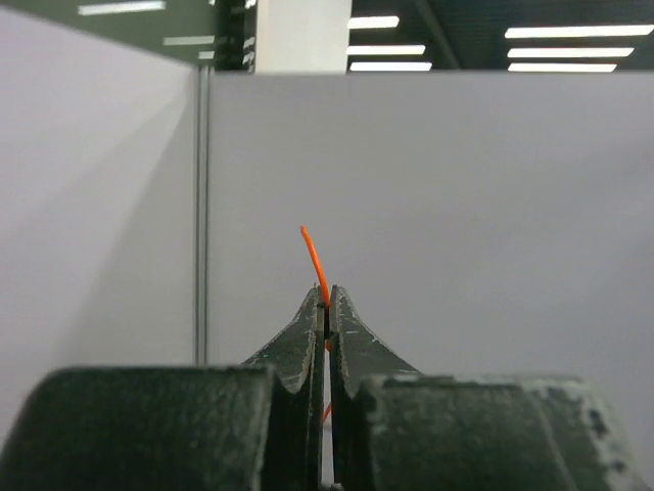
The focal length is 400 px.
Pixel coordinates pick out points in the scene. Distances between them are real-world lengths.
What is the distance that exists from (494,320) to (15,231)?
818 mm

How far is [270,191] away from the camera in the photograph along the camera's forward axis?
888 millimetres

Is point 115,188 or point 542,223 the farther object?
point 115,188

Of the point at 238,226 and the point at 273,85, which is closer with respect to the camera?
the point at 273,85

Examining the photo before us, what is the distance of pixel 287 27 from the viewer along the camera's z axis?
1214 mm

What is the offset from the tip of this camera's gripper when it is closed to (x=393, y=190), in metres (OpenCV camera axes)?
(0.120, -0.128, 0.631)

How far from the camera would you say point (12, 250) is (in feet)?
2.005

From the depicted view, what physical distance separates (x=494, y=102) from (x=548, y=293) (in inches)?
13.65

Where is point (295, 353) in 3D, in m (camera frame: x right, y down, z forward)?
(-0.008, 0.023, 0.087)

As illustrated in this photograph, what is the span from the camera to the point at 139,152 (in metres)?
0.795

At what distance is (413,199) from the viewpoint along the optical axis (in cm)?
76.9

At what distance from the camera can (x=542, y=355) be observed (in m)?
0.727

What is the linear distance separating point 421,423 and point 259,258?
91.6cm

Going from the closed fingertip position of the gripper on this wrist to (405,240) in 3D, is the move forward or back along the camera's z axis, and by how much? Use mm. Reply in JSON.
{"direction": "forward", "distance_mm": 640}

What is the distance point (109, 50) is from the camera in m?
0.699

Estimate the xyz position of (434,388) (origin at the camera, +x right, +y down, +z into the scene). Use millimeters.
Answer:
(8, 12, 33)

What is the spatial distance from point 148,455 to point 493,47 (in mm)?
2521

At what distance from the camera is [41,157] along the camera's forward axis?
62.5 centimetres

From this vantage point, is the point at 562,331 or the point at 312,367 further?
the point at 562,331

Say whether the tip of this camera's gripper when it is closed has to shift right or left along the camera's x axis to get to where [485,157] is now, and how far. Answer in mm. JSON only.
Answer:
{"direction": "right", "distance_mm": 272}

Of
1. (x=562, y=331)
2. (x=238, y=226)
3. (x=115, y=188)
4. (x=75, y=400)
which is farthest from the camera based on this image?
(x=238, y=226)

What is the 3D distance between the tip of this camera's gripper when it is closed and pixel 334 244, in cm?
70.0

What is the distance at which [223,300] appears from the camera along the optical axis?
0.993 meters

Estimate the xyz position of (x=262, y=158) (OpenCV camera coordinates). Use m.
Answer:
(-0.157, -0.194, 0.882)

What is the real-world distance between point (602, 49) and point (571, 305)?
195.7cm

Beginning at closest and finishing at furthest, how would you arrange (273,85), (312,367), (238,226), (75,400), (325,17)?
(75,400), (312,367), (273,85), (238,226), (325,17)

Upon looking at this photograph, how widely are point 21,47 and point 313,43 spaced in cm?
86.3
